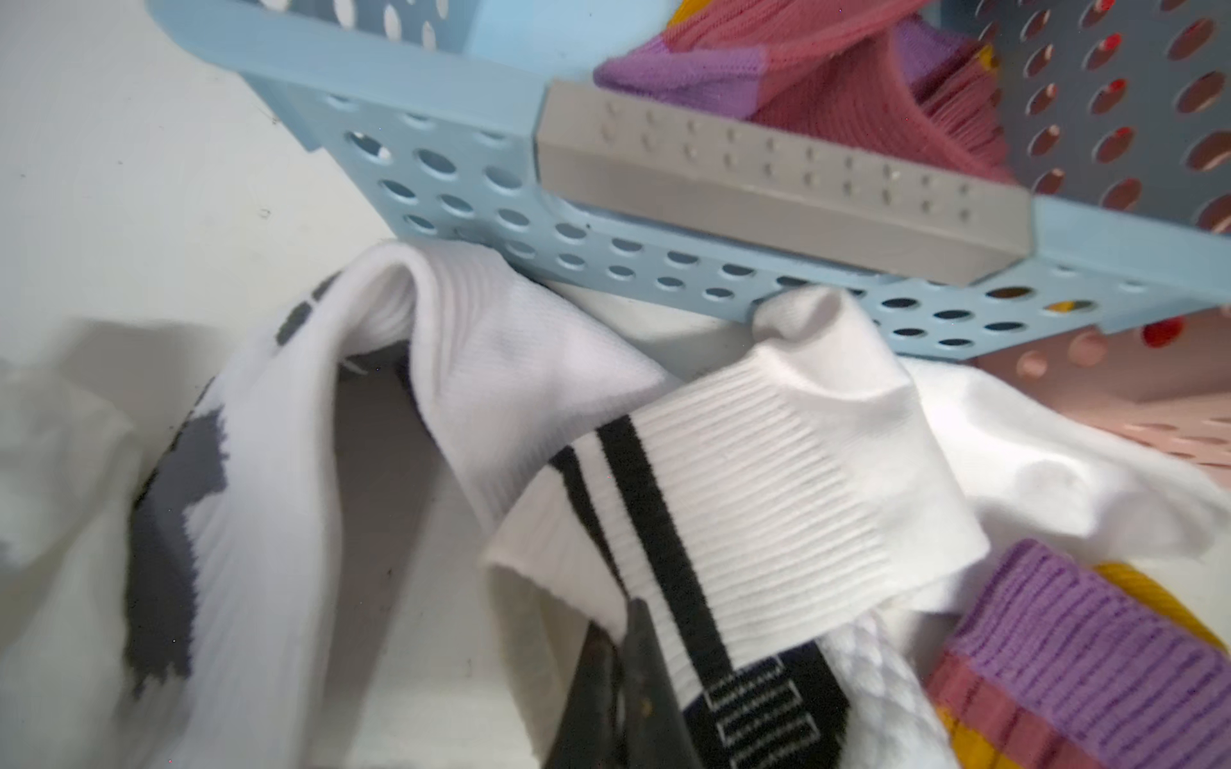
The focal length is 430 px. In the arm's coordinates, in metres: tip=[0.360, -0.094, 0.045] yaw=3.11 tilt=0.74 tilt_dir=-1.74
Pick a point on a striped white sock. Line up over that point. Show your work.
Striped white sock: at (766, 479)
Going straight down, the gripper lands at: (598, 589)
Offset right in the picture: about 0.043 m
Offset up in the picture: about 0.029 m
Picture right, in the arm's axes = (cos(yaw), sin(yaw)) = (cos(3.11), sin(3.11)) = (-1.000, 0.032)
Picture up, in the arm's axes = (-sin(yaw), cos(yaw)) = (-0.032, -1.000)
Move = offset right * picture right + offset up * picture up = 0.043 * (-1.000, 0.032) + 0.029 * (-0.032, -1.000) = (-0.044, -0.028) m
Goal = tip + move = (0.360, -0.094) + (-0.044, -0.028) = (0.316, -0.122) m
Distance to move = sqrt((-0.044)^2 + (-0.028)^2) = 0.052 m
Already lined up (within 0.02 m)? 0.052 >= 0.02, so no
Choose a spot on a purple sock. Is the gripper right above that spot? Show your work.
Purple sock: at (1078, 653)
Going straight down, the gripper lands at: (598, 589)
Offset right in the picture: about 0.131 m
Offset up in the picture: about -0.015 m
Picture right, in the arm's axes = (cos(yaw), sin(yaw)) = (cos(3.11), sin(3.11)) = (-1.000, 0.032)
Picture up, in the arm's axes = (-sin(yaw), cos(yaw)) = (-0.032, -1.000)
Move = offset right * picture right + offset up * picture up = 0.131 * (-1.000, 0.032) + (-0.015) * (-0.032, -1.000) = (-0.131, 0.019) m
Goal = tip + move = (0.360, -0.094) + (-0.131, 0.019) = (0.229, -0.075) m
Distance to move = sqrt((-0.131)^2 + 0.019^2) = 0.132 m
Lined up (within 0.02 m)? 0.132 >= 0.02, so no
